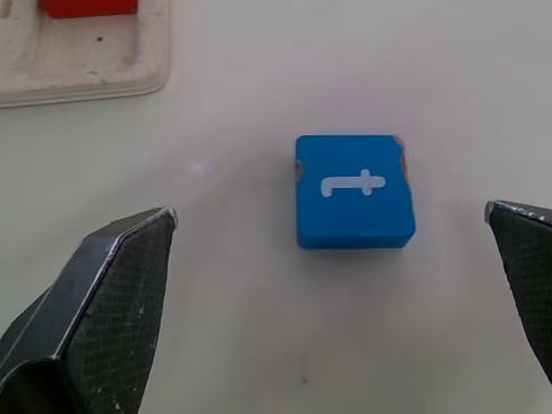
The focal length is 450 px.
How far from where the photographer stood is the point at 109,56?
147mm

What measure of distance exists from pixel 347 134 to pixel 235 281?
5.4 centimetres

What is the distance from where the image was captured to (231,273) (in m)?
0.12

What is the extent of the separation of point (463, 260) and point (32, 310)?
0.10 meters

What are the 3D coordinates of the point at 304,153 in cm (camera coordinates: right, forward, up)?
(0.8, 12.3, 1.5)

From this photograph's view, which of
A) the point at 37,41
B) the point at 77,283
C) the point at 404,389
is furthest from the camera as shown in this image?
the point at 37,41

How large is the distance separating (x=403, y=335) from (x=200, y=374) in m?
0.05

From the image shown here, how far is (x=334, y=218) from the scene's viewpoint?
0.12 m

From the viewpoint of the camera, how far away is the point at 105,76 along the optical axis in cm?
14.4

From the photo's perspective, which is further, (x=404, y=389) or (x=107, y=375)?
(x=404, y=389)

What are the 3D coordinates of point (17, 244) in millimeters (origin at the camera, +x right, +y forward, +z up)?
(-70, 124, -10)

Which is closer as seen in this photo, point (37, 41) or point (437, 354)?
point (437, 354)

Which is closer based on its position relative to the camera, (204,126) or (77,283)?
(77,283)

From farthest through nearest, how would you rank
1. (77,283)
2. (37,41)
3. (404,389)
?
(37,41) → (404,389) → (77,283)

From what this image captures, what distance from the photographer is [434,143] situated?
0.13 metres

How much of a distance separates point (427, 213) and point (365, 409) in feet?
0.17

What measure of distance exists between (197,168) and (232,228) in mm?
22

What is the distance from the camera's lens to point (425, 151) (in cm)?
12.8

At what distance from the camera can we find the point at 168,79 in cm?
14.4

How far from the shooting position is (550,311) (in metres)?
0.08

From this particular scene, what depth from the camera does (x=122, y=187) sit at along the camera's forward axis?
0.13 meters

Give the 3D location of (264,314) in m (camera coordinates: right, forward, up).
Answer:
(-0.003, 0.114, -0.027)

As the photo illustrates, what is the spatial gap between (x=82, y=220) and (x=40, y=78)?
5.2cm
